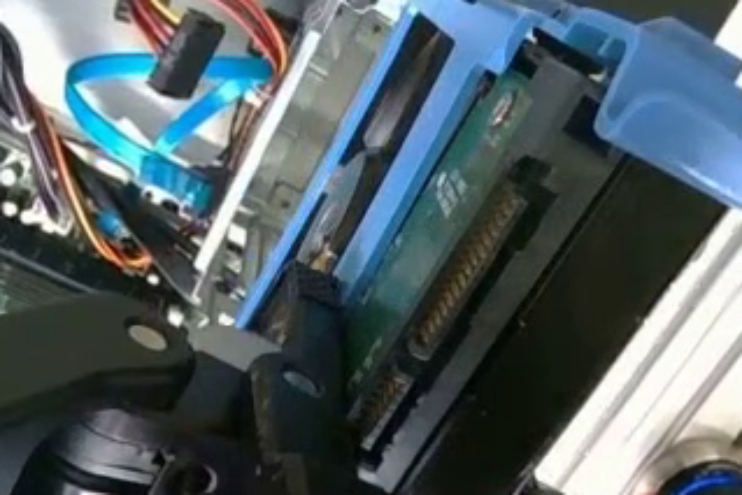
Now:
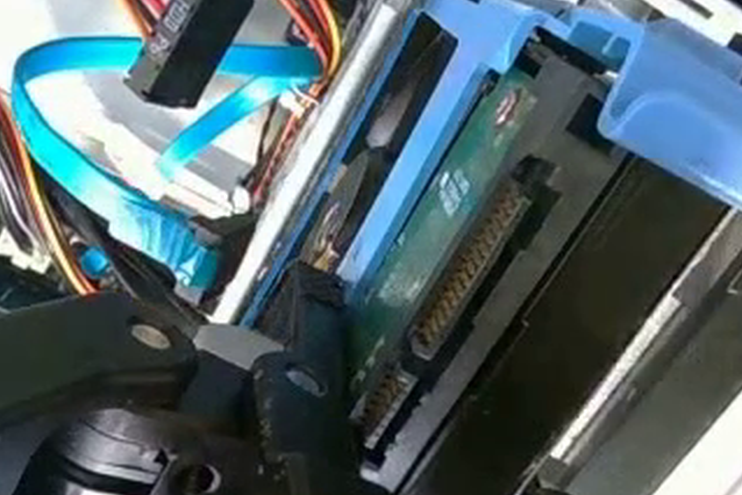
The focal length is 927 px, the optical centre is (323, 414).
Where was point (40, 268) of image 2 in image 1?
[64, 231]
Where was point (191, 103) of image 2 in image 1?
[188, 95]
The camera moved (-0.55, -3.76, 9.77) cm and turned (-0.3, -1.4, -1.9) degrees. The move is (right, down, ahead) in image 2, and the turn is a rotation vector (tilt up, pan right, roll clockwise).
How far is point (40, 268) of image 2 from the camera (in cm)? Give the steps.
In image 1: (64, 231)
Lens distortion: small
Corrected for the turn = (64, 231) rotated by (0.3, 1.4, 1.9) degrees = (94, 219)
Shift in x = 94 - 40 = 54 px
Pixels from centre = 94 - 323 = -229 px
Depth = (focal length × move right - pixels from centre × move ahead) / shift = (927 × (-0.55) - (-229) × 9.77) / 54 = (-509.85 - (-2237.33)) / 54 = 1727.48 / 54 = 32.0 cm
